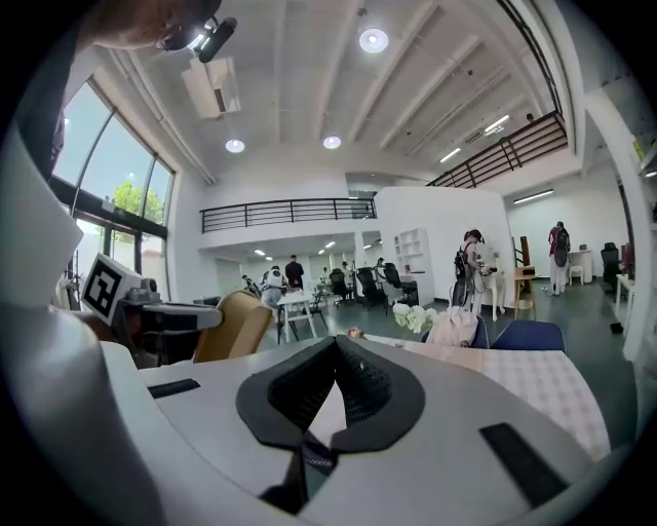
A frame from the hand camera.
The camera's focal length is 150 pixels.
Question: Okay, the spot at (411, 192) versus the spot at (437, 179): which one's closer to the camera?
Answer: spot at (411, 192)

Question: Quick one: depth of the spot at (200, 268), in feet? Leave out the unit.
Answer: 13.3

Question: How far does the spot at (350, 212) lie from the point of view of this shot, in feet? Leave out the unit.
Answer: 17.9

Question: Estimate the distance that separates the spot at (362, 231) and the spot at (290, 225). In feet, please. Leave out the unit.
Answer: 8.1

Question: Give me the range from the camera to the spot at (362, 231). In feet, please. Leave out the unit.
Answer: 17.4

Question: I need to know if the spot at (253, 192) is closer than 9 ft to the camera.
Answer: No

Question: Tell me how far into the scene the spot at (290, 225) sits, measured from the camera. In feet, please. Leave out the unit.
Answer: 15.5

